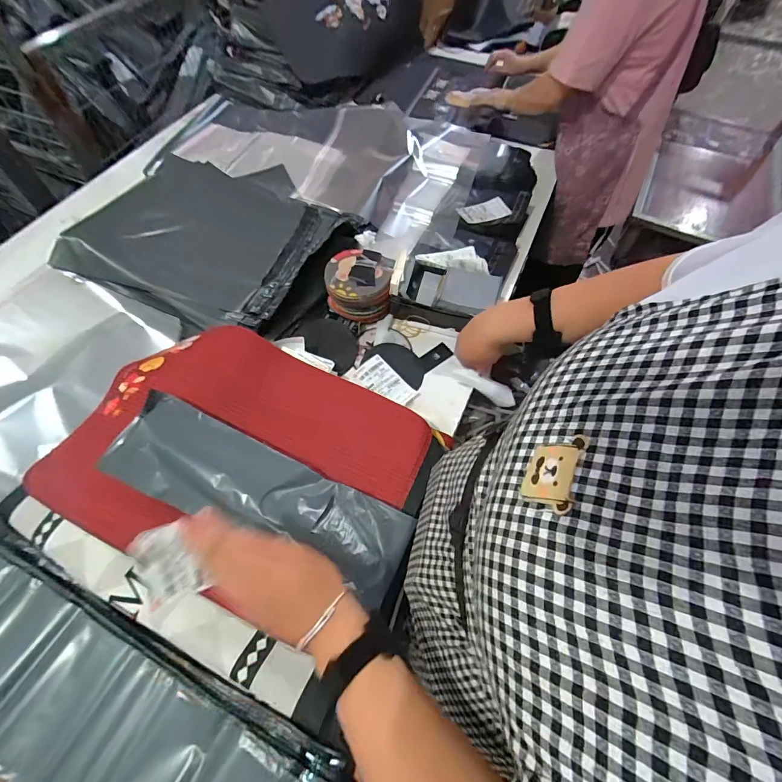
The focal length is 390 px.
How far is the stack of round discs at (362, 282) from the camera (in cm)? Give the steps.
Edge pixels: (359, 249), (359, 323)
Actual size ~ 16.5 cm
Size in pixels = 323 - 249 = 74 px
Distance from the camera = focal length * actual size / size in pixels = 390 * 16.5 / 74 = 87.0 cm
